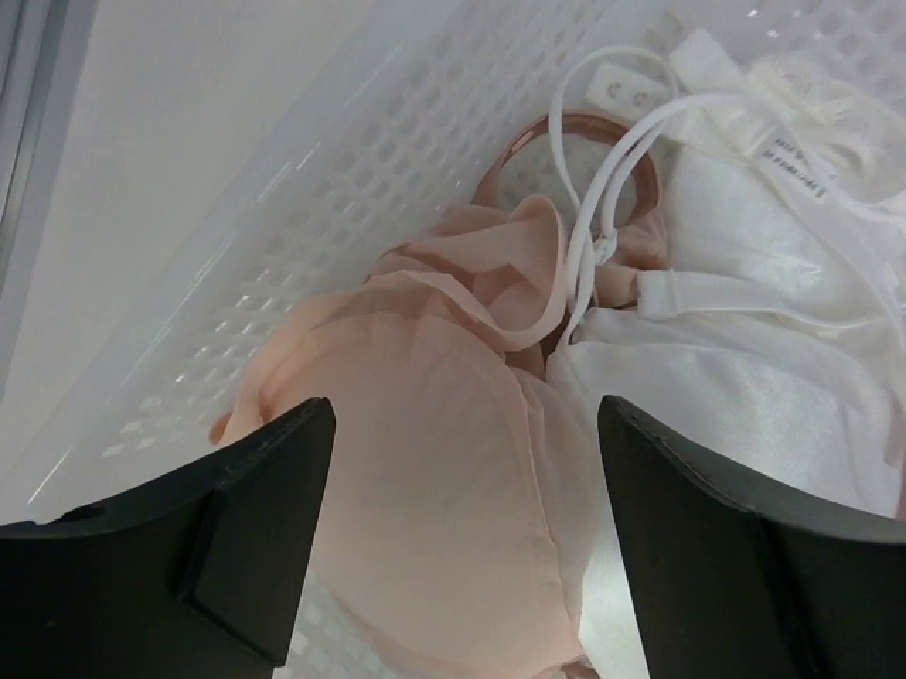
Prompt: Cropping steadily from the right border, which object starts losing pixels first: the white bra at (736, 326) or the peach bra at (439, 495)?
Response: the white bra

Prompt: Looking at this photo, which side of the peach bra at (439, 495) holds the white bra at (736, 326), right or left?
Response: right

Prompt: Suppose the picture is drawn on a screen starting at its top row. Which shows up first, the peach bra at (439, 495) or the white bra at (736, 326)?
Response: the white bra

